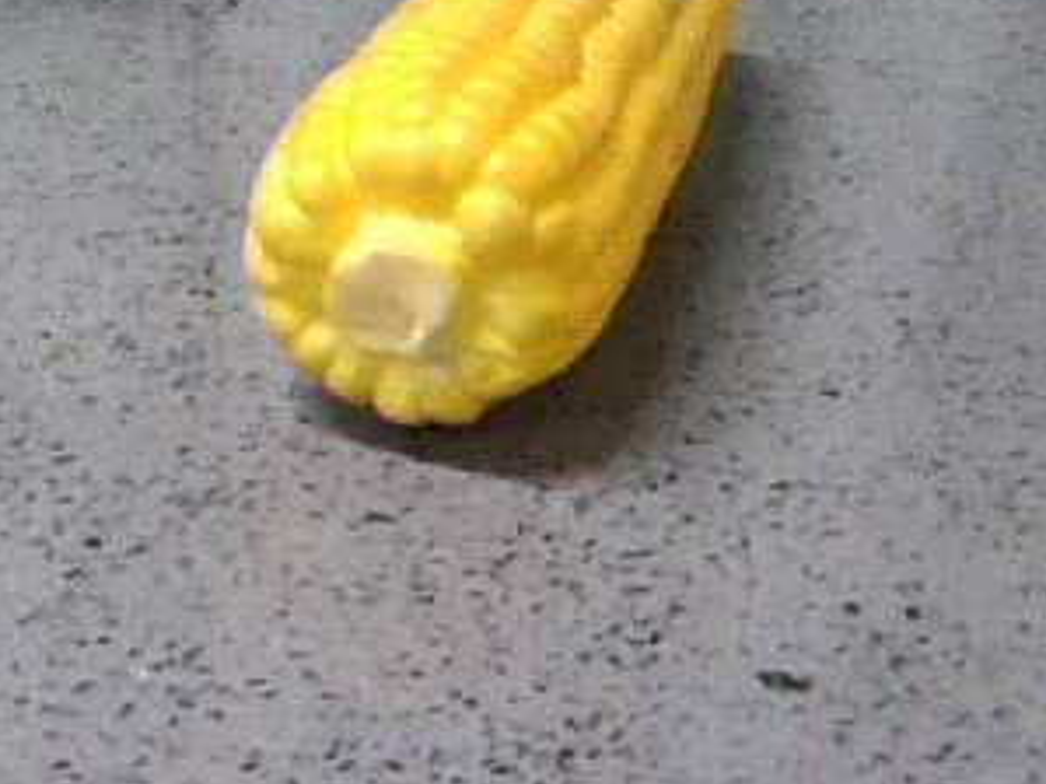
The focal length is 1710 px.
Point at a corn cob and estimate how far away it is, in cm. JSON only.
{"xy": [502, 124], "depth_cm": 20.6}
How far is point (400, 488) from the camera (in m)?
0.223
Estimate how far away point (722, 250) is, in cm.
28.3
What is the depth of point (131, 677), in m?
0.191
